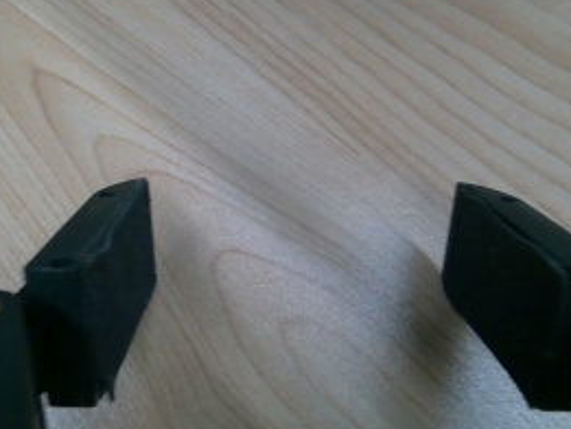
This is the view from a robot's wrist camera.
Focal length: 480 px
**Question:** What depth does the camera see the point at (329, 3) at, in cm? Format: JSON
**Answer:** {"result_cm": 14.7}

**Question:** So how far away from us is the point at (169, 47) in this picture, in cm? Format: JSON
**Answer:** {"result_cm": 13.5}

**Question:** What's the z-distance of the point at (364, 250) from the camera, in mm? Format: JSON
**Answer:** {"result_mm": 110}

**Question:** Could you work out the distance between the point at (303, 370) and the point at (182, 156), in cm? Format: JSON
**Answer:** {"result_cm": 5.9}

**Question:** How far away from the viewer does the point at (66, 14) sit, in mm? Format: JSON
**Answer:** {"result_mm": 139}

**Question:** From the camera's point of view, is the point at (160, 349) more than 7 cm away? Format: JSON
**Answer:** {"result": true}

